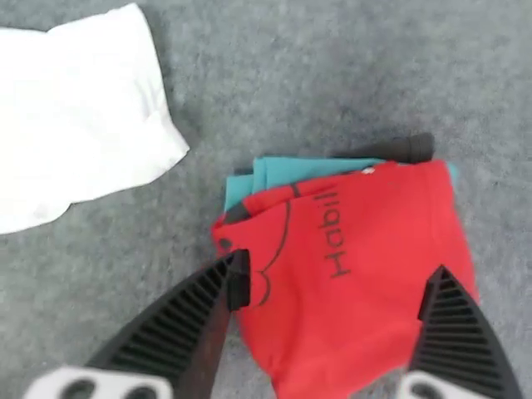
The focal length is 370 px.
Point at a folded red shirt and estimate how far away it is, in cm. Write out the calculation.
Location: (357, 275)
Edge pixels: (323, 178), (377, 377)
Size in pixels = √((377 - 323)² + (377 - 178)²) = 206 px
Actual size ≈ 14.2 cm
Depth = focal length × actual size / size in pixels = 370 × 14.2 / 206 = 25.5 cm
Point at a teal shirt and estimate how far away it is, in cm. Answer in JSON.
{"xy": [291, 170], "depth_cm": 26.9}
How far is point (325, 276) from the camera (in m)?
0.260
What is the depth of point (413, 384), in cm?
7.4
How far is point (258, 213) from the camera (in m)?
0.258
